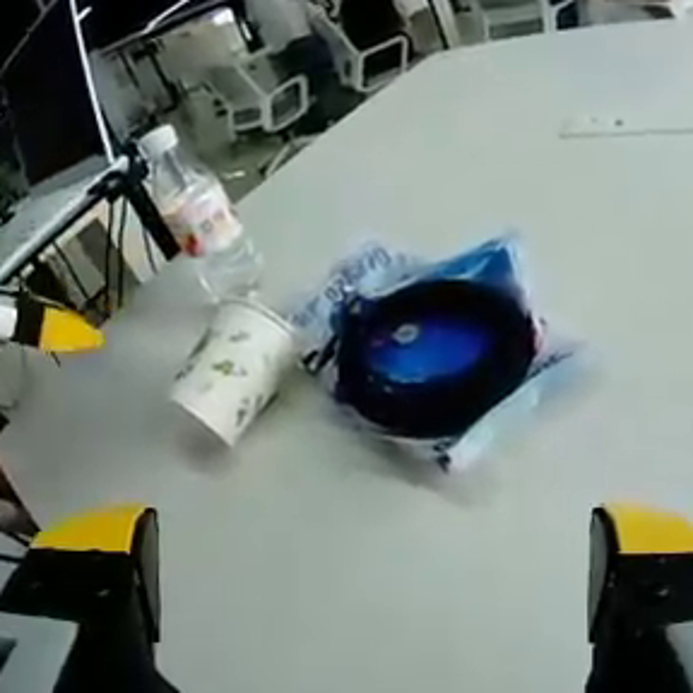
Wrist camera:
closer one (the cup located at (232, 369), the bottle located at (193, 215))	the cup
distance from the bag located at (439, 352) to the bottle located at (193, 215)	23.4 cm
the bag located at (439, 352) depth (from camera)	28.3 cm
